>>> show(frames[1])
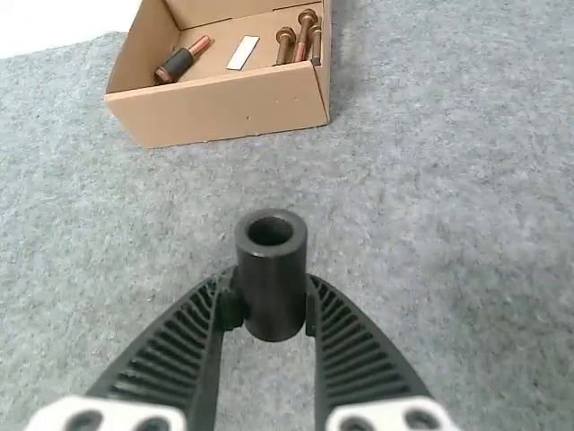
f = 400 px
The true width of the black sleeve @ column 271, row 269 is 0.02m.
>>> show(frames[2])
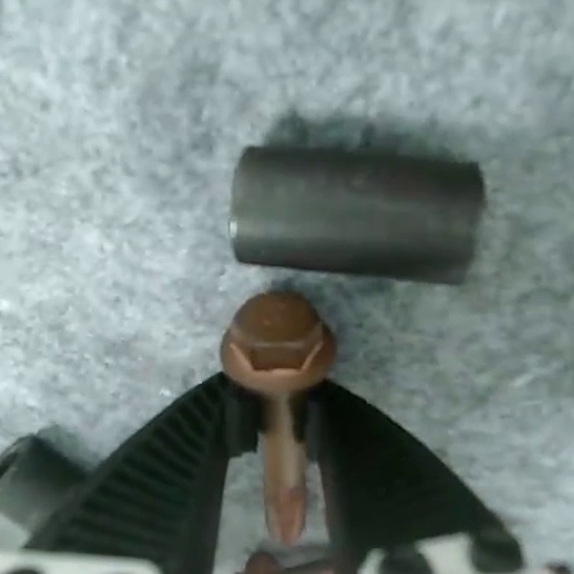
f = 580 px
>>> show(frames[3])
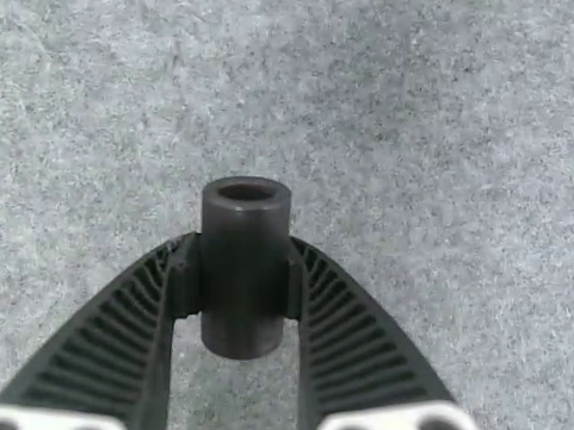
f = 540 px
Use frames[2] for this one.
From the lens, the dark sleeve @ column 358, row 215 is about 0.09m away.
